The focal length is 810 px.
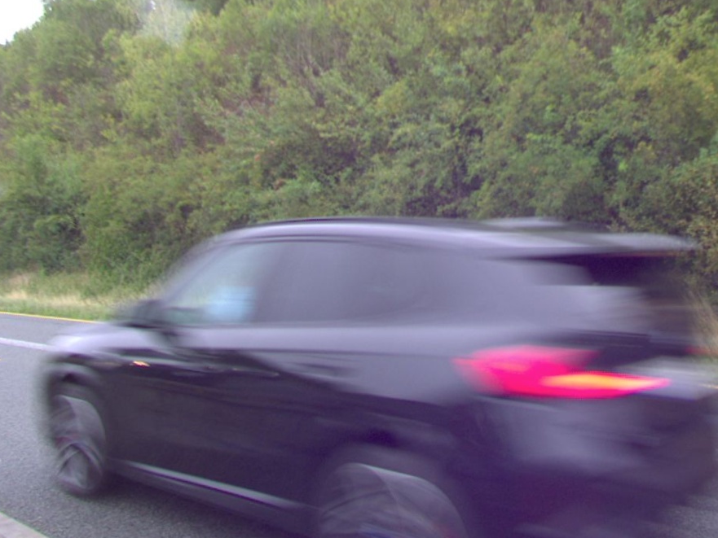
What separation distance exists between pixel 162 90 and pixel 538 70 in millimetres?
17694

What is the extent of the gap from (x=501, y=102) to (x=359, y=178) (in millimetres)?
5587

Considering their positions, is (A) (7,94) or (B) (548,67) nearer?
(B) (548,67)

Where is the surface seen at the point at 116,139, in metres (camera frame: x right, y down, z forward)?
(-9.30, -4.92, 32.54)

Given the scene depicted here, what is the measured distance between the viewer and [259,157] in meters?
19.8

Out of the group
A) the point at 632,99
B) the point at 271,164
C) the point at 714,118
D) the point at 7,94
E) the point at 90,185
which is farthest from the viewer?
the point at 7,94

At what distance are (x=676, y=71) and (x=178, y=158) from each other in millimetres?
17564

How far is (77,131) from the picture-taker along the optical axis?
126ft

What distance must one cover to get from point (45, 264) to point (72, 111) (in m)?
12.3

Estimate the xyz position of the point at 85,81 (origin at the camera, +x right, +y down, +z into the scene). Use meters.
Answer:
(-13.05, -8.80, 40.39)

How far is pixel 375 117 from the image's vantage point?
1756 centimetres

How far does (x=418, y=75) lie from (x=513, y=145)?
437 centimetres

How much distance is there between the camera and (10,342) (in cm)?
1466

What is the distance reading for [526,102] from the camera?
13672 mm

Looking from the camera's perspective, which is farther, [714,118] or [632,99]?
[632,99]

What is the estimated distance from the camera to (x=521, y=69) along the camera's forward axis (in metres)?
15.6

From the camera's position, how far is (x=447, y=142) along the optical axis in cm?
1509

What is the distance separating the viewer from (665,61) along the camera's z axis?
11.9 metres

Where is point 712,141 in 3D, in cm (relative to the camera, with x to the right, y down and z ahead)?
(571, -200, 1255)

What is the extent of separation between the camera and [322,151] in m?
21.5

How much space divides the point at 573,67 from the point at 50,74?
122 ft

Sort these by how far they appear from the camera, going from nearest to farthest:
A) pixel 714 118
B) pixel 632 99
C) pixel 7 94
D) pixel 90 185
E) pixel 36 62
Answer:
pixel 714 118, pixel 632 99, pixel 90 185, pixel 36 62, pixel 7 94

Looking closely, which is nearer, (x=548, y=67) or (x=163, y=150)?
(x=548, y=67)
